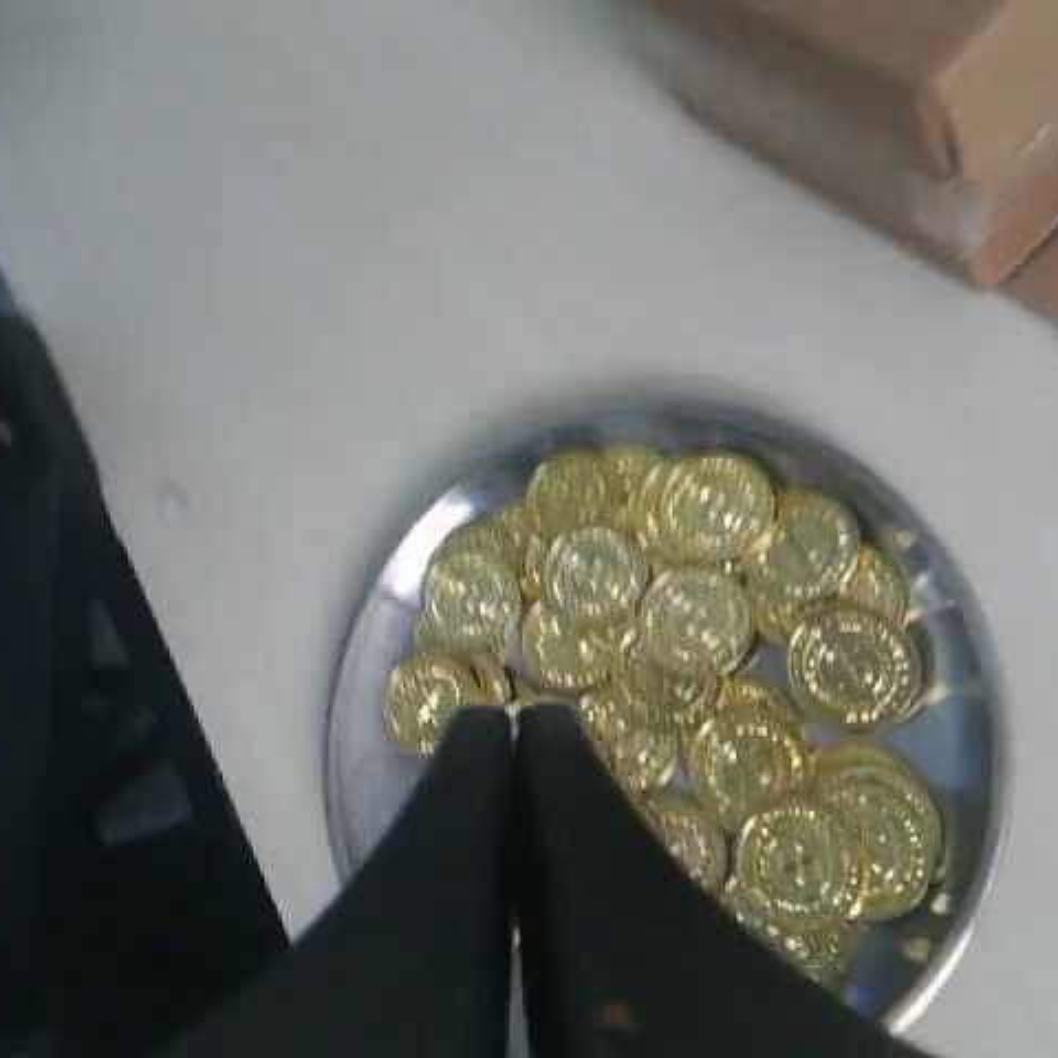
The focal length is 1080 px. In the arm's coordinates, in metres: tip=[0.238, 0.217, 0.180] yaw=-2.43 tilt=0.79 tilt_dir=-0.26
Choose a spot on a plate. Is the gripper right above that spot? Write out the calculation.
Plate: pixel (364, 728)
Where the gripper would land: (856, 798)
Error right in the image ≈ -0.155 m
Error up in the image ≈ 0.020 m
Image right, in the arm's axes = (cos(yaw), sin(yaw)) = (cos(-2.43), sin(-2.43)) = (-0.757, -0.653)
Image up, in the arm's axes = (-sin(yaw), cos(yaw)) = (0.653, -0.757)
Move = error right × image right + error up × image up = -0.155 × (-0.757, -0.653) + 0.020 × (0.653, -0.757) = (0.130, 0.086) m
Target = tip + move = (0.238, 0.217) + (0.130, 0.086) = (0.368, 0.303) m
Length of the move = √(0.130² + 0.086²) = 0.156 m
Lined up (within 0.02 m)? 0.156 ≥ 0.02, so no
